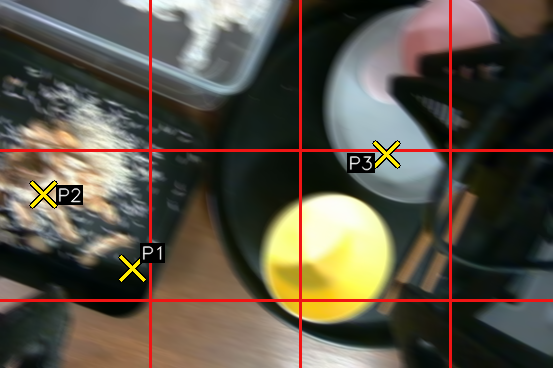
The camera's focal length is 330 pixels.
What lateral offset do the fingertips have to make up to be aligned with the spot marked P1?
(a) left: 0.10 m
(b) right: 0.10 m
a

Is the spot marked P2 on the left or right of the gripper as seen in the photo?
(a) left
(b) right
a

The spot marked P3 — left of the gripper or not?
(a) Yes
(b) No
b

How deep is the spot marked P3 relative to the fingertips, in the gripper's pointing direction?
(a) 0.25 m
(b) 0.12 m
a

